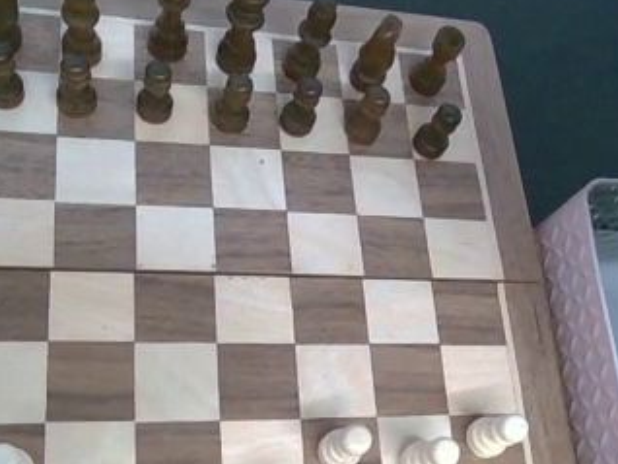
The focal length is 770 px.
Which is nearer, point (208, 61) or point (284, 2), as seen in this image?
point (208, 61)

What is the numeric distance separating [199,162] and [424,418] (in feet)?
0.45

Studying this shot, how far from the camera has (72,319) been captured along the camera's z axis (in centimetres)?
27.6

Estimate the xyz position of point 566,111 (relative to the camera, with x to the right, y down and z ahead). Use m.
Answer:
(0.138, -0.064, 0.419)

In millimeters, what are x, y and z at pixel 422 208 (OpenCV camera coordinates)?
(50, -10, 337)

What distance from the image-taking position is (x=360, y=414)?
0.943 ft

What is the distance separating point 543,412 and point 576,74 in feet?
0.69

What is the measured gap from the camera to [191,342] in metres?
0.28

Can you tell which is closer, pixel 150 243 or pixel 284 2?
pixel 150 243

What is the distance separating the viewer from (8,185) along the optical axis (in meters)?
0.29

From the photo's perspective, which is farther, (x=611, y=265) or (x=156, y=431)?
(x=611, y=265)

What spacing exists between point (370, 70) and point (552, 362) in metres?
0.15

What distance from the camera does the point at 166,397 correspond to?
27.2 centimetres

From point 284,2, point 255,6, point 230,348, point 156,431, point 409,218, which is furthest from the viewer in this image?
point 284,2

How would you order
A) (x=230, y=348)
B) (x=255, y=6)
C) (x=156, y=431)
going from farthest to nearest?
(x=255, y=6)
(x=230, y=348)
(x=156, y=431)

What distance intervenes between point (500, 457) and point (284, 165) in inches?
5.87

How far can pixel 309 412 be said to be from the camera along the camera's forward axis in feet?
0.93

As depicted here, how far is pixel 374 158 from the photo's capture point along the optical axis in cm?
34.2

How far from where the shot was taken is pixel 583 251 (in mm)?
320

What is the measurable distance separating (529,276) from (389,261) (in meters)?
0.07

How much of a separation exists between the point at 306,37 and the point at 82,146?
103mm

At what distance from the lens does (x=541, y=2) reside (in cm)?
45.2

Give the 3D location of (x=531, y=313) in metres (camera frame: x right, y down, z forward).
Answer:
(0.096, 0.035, 0.327)
